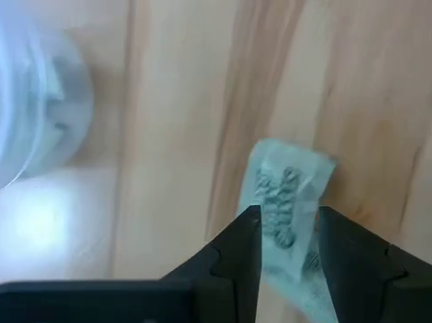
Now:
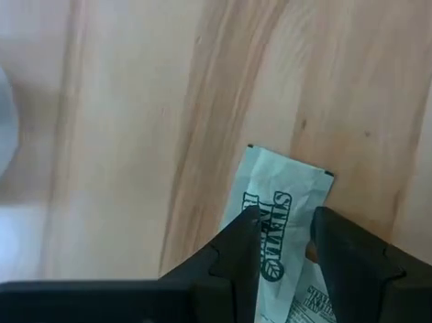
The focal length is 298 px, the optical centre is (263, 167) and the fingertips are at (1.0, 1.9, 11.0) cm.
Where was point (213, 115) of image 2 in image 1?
[251, 86]
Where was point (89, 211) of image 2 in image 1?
[151, 171]
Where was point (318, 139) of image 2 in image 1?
[342, 104]
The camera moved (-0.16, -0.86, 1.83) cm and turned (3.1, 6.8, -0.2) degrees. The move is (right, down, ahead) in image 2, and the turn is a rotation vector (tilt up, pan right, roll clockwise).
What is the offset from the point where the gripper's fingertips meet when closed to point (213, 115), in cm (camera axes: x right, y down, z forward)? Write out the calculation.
In image 1: (251, 86)
Lens distortion: small
Corrected for the turn = (251, 86) rotated by (-3.1, -6.8, 0.2) degrees = (216, 102)
Disparity in y = 102 - 115 = -13 px
Pixels from centre = 102 - 167 = -65 px
Depth = (focal length * move down - pixels from centre * move ahead) / disparity = (298 * (-0.86) - (-65) * 1.83) / (-13) = (-256.28 - (-118.95)) / (-13) = -137.33 / (-13) = 10.6 cm
Right of the camera = (x - centre x) * depth / focal length = (213 - 263) * 10.6 / 298 = -1.8 cm
Down from the camera = (y - centre y) * depth / focal length = (115 - 167) * 10.6 / 298 = -1.8 cm
Offset = (right, down, depth) - fingertips = (-1.8, -1.8, 10.6) - (1.0, 1.9, 11.0) = (-2.8, -3.7, -0.4) cm
Between the fingers? no
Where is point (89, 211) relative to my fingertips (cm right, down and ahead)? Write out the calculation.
In image 1: (151, 171)
Lens distortion: small
Corrected for the turn = (151, 171) rotated by (-3.1, -6.8, 0.2) degrees = (108, 187)
Disparity in y = 187 - 211 = -24 px
Pixels from centre = 187 - 167 = 20 px
Depth = (focal length * move down - pixels from centre * move ahead) / disparity = (298 * (-0.86) - 20 * 1.83) / (-24) = (-256.28 - 36.6) / (-24) = -292.88 / (-24) = 12.2 cm
Right of the camera = (x - centre x) * depth / focal length = (89 - 263) * 12.2 / 298 = -7.1 cm
Down from the camera = (y - centre y) * depth / focal length = (211 - 167) * 12.2 / 298 = 1.8 cm
Offset = (right, down, depth) - fingertips = (-7.1, 1.8, 12.2) - (1.0, 1.9, 11.0) = (-8.1, -0.1, 1.2) cm
Between the fingers? no
